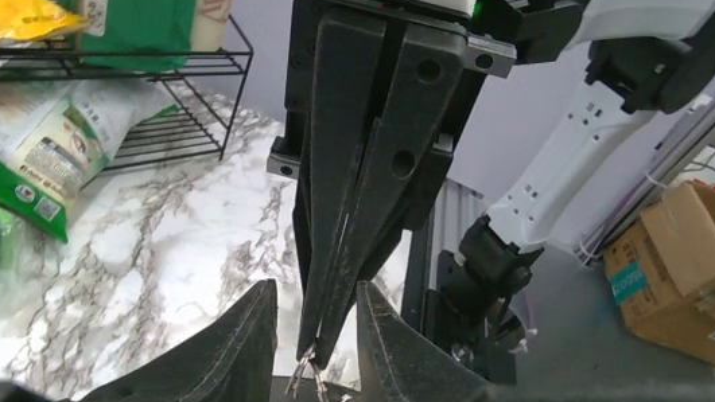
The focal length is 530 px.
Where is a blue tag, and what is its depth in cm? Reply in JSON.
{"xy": [628, 280], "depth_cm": 85.1}
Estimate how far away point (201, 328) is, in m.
0.532
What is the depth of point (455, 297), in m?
0.686
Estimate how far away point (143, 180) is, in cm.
65.4
